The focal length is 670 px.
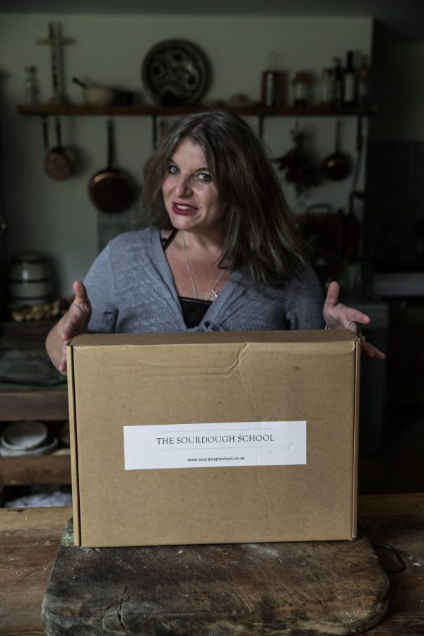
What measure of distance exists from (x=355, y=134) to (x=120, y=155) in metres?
1.35

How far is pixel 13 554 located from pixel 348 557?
1.48 feet

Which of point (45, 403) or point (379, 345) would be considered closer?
point (45, 403)

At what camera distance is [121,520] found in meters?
0.83

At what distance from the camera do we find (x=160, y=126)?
372 centimetres

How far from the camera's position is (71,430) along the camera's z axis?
808 millimetres

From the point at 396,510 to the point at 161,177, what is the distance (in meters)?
0.78

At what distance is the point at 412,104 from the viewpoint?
436cm

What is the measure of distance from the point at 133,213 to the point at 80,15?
3.51 ft

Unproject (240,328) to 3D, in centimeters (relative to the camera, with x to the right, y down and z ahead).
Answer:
(6, 2, 130)

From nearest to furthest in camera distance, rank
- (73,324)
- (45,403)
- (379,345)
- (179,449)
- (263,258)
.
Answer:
1. (179,449)
2. (73,324)
3. (263,258)
4. (45,403)
5. (379,345)

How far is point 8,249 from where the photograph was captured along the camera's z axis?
3791mm

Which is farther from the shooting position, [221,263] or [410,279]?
[410,279]

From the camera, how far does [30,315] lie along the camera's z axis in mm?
3441

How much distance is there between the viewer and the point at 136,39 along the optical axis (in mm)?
3613

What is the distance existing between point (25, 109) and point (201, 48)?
3.30ft

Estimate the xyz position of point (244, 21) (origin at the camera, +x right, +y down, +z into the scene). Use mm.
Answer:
(179, -1613, 3652)

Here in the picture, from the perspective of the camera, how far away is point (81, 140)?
3.73m

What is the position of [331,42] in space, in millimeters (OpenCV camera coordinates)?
(661, -1528, 3727)

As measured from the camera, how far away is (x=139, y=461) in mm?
811

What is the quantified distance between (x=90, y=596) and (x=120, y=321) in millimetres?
654

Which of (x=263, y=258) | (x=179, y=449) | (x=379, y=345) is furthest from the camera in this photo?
(x=379, y=345)

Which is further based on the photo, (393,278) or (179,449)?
(393,278)
